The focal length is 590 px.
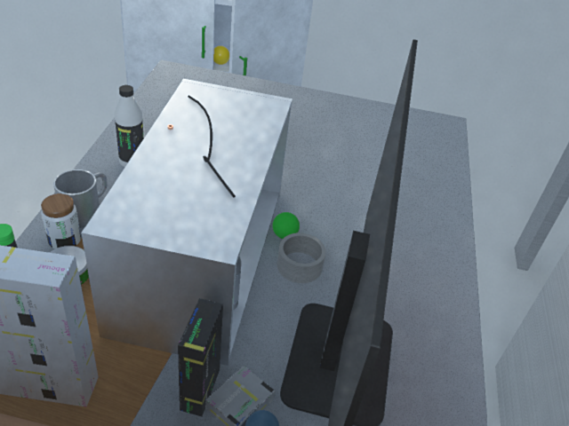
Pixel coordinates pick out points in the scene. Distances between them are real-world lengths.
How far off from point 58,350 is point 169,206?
0.257m

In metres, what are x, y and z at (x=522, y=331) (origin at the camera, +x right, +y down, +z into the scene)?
(0.697, 0.348, 1.724)

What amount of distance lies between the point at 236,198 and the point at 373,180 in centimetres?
56.5

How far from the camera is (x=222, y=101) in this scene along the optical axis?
44.68 inches

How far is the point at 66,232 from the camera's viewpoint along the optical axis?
3.612 feet

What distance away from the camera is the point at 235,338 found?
3.315ft

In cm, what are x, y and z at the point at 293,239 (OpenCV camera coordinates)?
(1.9, 5.2, 116.8)

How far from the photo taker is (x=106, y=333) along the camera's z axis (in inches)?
38.75

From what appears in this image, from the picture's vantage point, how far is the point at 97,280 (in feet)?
2.938

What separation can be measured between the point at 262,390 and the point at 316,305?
0.217 m

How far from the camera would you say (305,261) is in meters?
1.181

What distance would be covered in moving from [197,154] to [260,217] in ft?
0.945

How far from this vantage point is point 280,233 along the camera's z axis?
3.911 feet

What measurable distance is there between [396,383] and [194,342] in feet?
1.246

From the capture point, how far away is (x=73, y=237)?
1121 millimetres

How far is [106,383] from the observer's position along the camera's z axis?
93.2 cm

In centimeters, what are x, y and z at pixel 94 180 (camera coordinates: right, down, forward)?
(-37.8, -6.5, 116.4)
